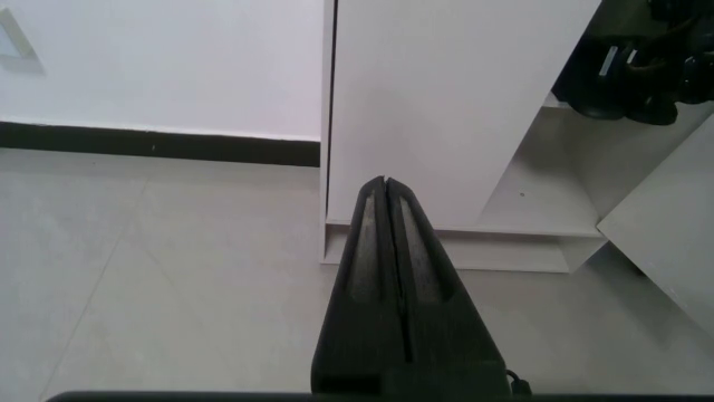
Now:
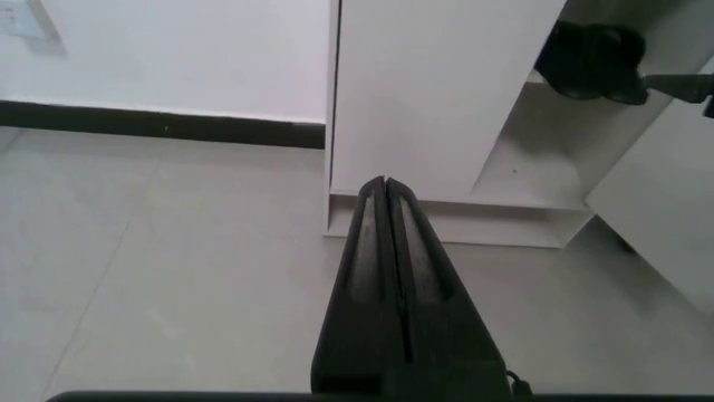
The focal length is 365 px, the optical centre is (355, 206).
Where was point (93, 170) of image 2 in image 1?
[75, 193]
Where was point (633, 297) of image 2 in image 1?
[649, 326]
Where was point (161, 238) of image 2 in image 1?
[147, 268]
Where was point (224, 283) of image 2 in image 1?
[214, 318]
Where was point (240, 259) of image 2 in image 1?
[231, 291]
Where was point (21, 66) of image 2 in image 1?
out of view
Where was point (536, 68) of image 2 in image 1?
[554, 90]
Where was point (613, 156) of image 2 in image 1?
[630, 181]
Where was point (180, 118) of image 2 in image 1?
[167, 137]
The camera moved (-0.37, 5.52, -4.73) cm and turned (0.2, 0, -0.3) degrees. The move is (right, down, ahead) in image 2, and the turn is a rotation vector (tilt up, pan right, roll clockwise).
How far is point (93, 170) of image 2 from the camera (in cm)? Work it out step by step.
In image 1: (75, 193)
Lens distortion: small
Corrected for the turn = (75, 193) rotated by (-0.2, 0, 0.3) degrees = (75, 193)
Parallax in y = 193 - 170 = 23 px
Pixels from centre = 193 - 206 = -13 px
Depth = (focal length * move down - pixels from centre * move ahead) / parallax = (365 * 5.52 - (-13) * (-4.73)) / 23 = (2014.8 - 61.49) / 23 = 1953.31 / 23 = 84.9 cm
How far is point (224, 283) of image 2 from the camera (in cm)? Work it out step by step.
In image 1: (214, 318)
Lens distortion: small
Corrected for the turn = (214, 318) rotated by (-0.2, 0, 0.3) degrees = (213, 319)
Parallax in y = 319 - 283 = 36 px
Pixels from centre = 319 - 206 = 113 px
Depth = (focal length * move down - pixels from centre * move ahead) / parallax = (365 * 5.52 - 113 * (-4.73)) / 36 = (2014.8 - (-534.49)) / 36 = 2549.29 / 36 = 70.8 cm
